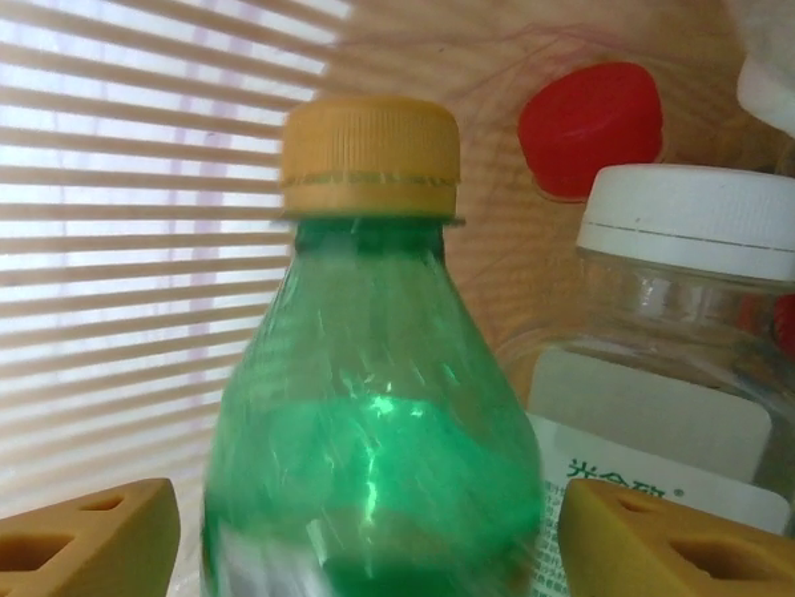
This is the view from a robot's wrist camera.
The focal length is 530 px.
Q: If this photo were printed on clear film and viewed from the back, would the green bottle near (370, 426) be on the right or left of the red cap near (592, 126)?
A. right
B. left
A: A. right
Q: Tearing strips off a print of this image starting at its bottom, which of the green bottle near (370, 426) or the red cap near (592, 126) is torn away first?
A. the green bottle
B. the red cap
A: A. the green bottle
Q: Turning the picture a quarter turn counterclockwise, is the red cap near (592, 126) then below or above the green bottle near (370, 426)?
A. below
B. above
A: B. above
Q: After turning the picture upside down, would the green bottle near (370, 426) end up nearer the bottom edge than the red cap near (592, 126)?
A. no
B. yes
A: A. no
